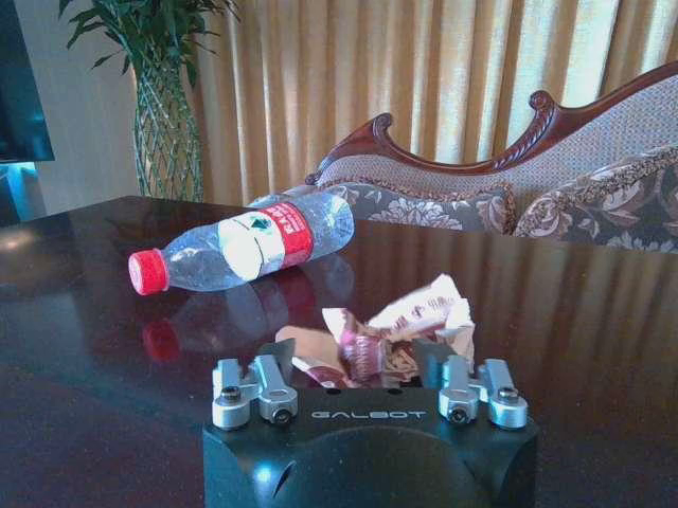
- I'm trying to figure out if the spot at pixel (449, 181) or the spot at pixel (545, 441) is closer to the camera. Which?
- the spot at pixel (545, 441)
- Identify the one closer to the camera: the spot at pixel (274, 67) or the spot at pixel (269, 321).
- the spot at pixel (269, 321)
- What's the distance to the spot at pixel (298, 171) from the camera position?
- 2493 millimetres
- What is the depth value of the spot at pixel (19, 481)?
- 184 millimetres
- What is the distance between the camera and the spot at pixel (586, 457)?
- 187 millimetres
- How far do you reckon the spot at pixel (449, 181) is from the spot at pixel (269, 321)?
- 1363 millimetres
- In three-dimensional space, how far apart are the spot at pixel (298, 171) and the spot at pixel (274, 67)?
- 593 millimetres
